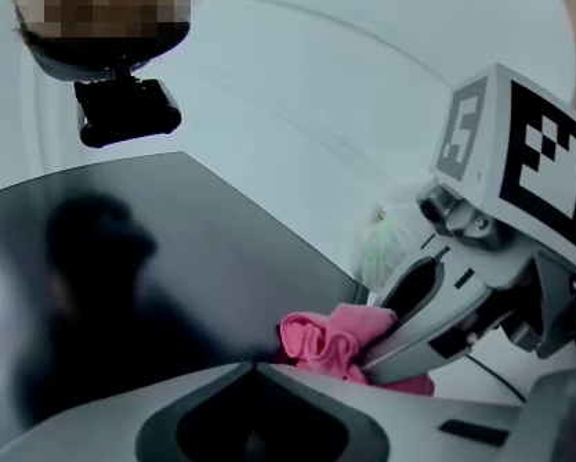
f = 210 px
A string stretched from point 281,192 to point 203,118 would measure 0.432 m.
Of point 326,116 and point 203,118, the one nearer the lens is point 326,116.
The actual distance between point 362,205 and point 311,115 is close to 0.303 m.
In camera coordinates, point 362,205 has a depth of 0.637 m.
